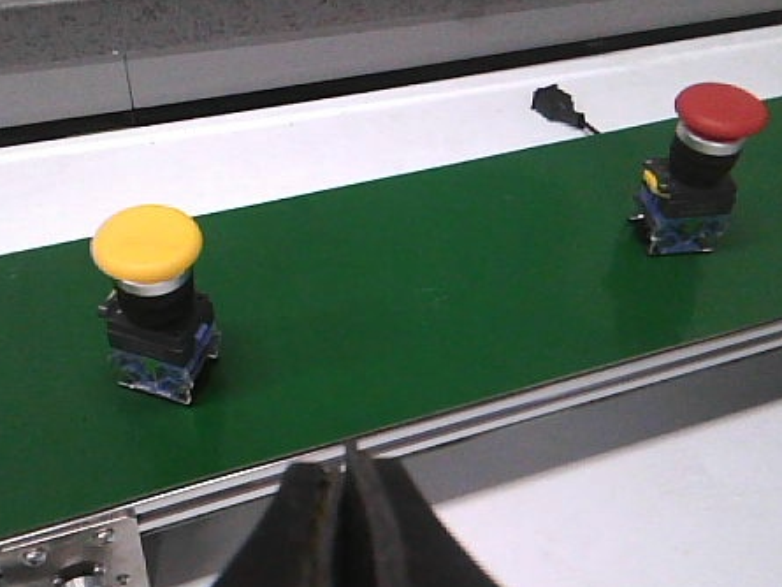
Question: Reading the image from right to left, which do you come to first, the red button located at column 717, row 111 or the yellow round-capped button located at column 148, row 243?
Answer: The red button

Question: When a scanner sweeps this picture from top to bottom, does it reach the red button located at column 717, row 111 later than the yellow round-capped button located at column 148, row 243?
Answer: No

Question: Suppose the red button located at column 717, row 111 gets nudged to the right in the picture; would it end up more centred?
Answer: No

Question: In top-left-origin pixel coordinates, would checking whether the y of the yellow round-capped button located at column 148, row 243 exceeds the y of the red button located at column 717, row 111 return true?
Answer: Yes

